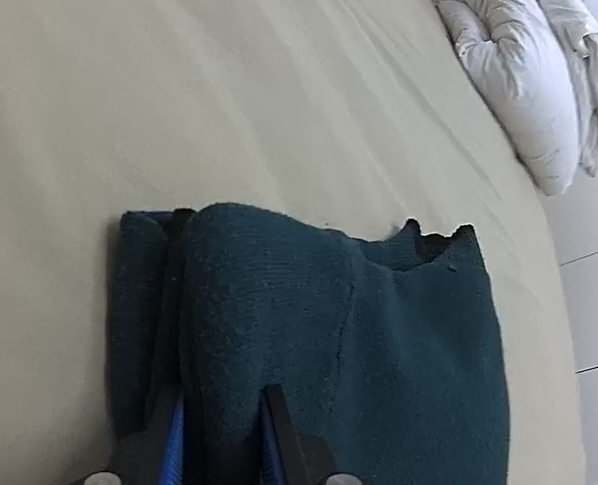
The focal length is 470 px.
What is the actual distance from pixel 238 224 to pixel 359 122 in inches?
9.74

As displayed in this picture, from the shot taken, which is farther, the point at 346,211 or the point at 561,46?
the point at 561,46

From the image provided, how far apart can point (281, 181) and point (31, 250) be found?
142 millimetres

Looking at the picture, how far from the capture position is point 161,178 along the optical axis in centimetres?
16.5

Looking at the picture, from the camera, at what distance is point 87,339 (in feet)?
0.385

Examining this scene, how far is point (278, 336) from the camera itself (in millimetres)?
128

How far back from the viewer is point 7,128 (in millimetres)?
115

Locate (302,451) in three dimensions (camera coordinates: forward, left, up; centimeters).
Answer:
(8.6, -0.2, -4.1)

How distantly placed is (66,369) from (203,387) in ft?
0.125

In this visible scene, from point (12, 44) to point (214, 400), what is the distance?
13.1 centimetres

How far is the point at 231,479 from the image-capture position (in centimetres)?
9.9

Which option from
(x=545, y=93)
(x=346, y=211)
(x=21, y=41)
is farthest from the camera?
(x=545, y=93)

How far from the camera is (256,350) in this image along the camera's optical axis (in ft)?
0.395

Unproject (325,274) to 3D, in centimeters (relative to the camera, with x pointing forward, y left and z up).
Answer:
(15.1, -0.9, -1.0)

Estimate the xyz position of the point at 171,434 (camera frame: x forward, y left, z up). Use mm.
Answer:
(86, 25, -39)

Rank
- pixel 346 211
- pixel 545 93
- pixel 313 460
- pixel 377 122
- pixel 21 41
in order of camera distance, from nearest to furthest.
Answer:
pixel 313 460 → pixel 21 41 → pixel 346 211 → pixel 377 122 → pixel 545 93

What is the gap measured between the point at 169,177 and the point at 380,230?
0.179 metres

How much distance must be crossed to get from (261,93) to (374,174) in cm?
12.4

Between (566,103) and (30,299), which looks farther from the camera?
(566,103)

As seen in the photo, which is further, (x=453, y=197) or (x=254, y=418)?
(x=453, y=197)

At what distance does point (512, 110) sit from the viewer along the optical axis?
3.567ft

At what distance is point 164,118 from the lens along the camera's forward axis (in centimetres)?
17.6

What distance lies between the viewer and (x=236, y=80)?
0.233 m
